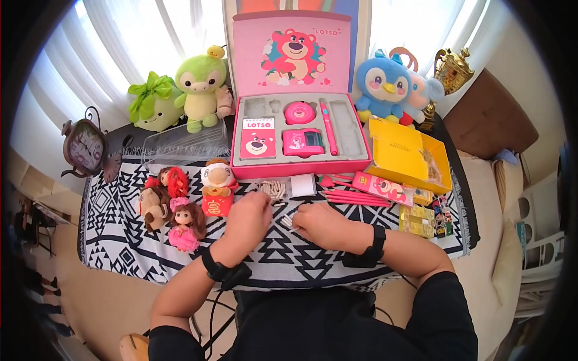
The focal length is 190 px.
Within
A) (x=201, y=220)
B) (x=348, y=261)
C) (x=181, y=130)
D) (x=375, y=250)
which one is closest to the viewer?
(x=375, y=250)

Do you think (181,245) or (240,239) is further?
(181,245)

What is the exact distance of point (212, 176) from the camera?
371 mm

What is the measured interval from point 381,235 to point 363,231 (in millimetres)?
34

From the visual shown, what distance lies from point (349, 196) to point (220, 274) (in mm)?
335

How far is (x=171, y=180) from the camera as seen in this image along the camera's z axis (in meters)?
0.390

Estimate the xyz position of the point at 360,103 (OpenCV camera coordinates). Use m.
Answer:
(0.201, -0.240, 0.458)

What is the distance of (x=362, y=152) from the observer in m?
0.405

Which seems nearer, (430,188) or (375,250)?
(375,250)

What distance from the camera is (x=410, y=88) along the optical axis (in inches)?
14.98

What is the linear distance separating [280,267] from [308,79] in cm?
48.2

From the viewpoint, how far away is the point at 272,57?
400 mm

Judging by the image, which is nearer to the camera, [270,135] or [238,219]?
[238,219]

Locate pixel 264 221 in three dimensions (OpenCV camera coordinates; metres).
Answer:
(-0.048, 0.062, 0.346)

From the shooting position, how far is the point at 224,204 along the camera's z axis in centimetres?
38.5

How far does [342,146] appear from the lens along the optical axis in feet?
1.388

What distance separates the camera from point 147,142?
47.9cm

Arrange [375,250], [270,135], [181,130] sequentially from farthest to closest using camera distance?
[181,130], [270,135], [375,250]

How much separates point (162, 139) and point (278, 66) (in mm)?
426

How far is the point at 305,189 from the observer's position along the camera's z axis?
41.3cm

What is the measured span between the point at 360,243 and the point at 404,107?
0.432 metres

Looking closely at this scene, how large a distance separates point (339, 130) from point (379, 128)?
0.114 m

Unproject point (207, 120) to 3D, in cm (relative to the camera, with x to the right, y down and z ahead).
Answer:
(-23.7, -19.7, 47.4)
